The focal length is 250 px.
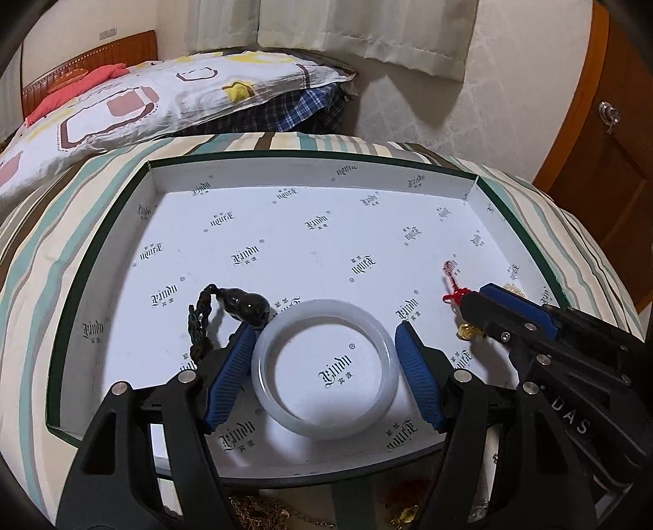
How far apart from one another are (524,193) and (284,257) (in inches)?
16.50

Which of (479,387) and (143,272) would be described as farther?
(143,272)

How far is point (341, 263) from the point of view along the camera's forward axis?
16.5 centimetres

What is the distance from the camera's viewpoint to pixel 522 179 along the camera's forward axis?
41.8 cm

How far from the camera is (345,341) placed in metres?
0.13

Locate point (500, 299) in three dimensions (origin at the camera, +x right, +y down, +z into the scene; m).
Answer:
(0.103, 0.021, 0.123)

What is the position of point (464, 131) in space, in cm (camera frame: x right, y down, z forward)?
(44.0, -42.1, 64.0)

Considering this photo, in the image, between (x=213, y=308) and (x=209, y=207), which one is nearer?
(x=213, y=308)

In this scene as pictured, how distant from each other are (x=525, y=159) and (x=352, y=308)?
0.82 meters

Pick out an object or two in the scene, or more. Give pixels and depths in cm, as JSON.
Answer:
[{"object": "white tray", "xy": [310, 192], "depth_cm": 21.1}]

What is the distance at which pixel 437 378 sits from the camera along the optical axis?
0.07 meters

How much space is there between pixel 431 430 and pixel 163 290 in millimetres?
171

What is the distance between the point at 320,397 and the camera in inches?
4.29

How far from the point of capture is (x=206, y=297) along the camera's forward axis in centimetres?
11.8

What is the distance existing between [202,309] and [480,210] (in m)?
0.27

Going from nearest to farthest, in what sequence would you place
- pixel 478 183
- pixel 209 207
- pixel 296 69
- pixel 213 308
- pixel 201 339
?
1. pixel 201 339
2. pixel 213 308
3. pixel 209 207
4. pixel 478 183
5. pixel 296 69

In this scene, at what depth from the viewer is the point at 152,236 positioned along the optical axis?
0.511 feet

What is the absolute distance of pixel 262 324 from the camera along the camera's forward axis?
4.89 inches
